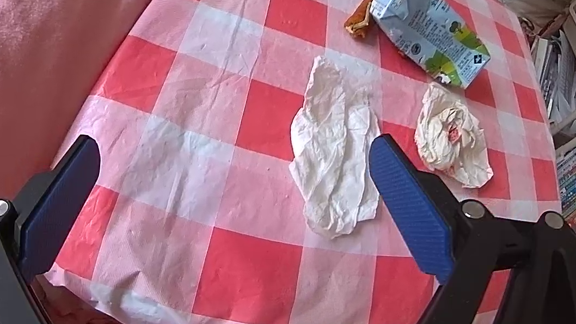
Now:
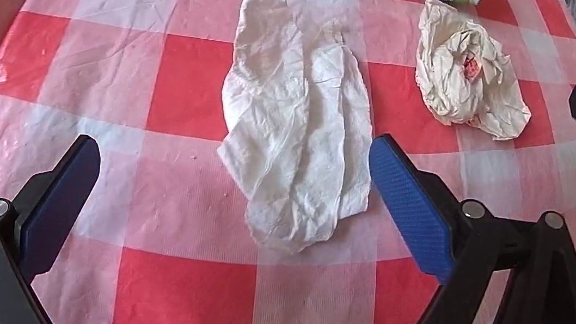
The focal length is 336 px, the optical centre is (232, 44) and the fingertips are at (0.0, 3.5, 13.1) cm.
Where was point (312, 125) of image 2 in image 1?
[346, 157]
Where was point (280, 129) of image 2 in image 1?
[327, 157]
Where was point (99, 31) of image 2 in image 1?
[201, 67]
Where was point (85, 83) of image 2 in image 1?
[190, 104]
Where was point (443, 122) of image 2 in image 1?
[429, 167]
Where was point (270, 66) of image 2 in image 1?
[324, 114]
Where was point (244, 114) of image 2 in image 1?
[307, 143]
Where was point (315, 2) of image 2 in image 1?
[352, 72]
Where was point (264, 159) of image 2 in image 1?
[316, 175]
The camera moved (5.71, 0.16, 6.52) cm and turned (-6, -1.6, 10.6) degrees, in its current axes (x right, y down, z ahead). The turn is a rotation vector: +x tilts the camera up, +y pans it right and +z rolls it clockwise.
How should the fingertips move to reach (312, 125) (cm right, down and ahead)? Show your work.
In image 1: (346, 157)
Lens distortion: too large to triangulate
Estimated depth ~ 15.3 cm
Right of the camera ~ 3.8 cm
Down from the camera ~ 3.8 cm
Offset = (right, down, depth) - fingertips = (3.8, 3.8, 15.3) - (0.0, 3.5, 13.1) = (3.8, 0.3, 2.2) cm
Is that point where the fingertips would close? no
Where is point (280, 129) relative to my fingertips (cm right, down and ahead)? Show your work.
In image 1: (327, 157)
Lens distortion: too large to triangulate
Estimated depth ~ 14.4 cm
Right of the camera ~ 2.1 cm
Down from the camera ~ 3.8 cm
Offset = (right, down, depth) - fingertips = (2.1, 3.8, 14.4) - (0.0, 3.5, 13.1) = (2.1, 0.3, 1.3) cm
Is that point where the fingertips would close? maybe
